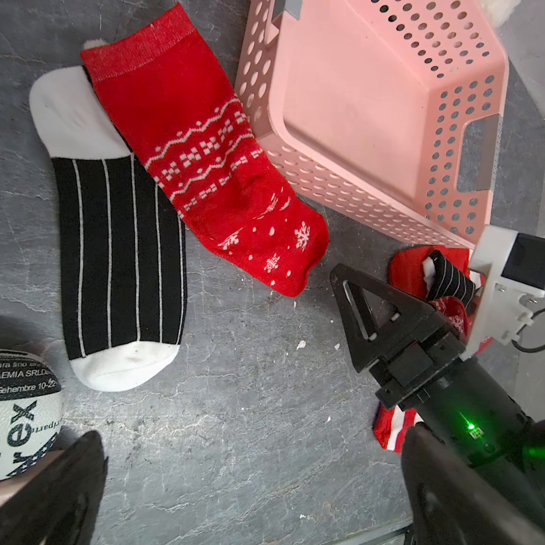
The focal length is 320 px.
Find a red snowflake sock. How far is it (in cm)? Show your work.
Pixel: (171, 103)
Edge pixels: (163, 190), (251, 132)
Size in pixels = sqrt((251 - 163)**2 + (190 - 132)**2) = 105 px
Physical size ~ 6.9 cm
Depth = focal length * physical size / size in pixels = 320 * 6.9 / 105 = 21.0 cm
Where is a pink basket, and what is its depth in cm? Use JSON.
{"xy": [366, 81], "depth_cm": 33.5}
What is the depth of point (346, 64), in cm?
31.7
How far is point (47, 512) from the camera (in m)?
0.070
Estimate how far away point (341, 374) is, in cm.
34.2
